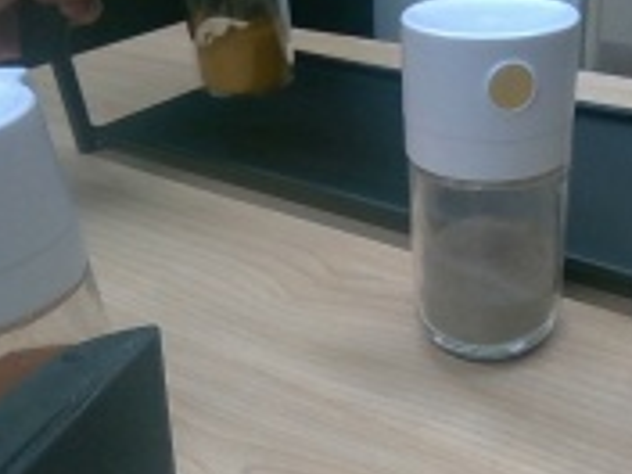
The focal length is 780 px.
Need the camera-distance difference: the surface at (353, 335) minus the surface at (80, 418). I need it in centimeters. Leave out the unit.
26.7
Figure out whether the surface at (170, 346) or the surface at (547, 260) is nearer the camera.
surface at (547, 260)
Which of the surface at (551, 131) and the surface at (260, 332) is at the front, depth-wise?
surface at (551, 131)
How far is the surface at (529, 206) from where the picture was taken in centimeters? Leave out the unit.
27.5
